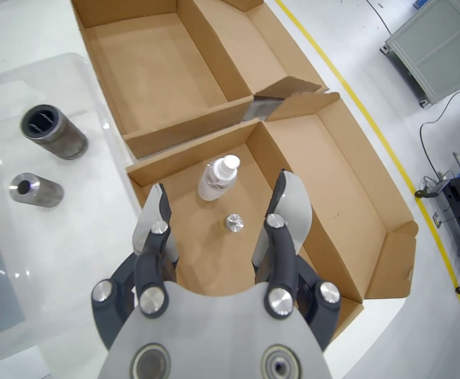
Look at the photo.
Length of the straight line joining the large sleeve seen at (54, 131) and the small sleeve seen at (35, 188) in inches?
2.9 inches
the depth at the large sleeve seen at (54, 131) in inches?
7.8 inches
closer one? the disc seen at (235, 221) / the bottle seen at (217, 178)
The bottle
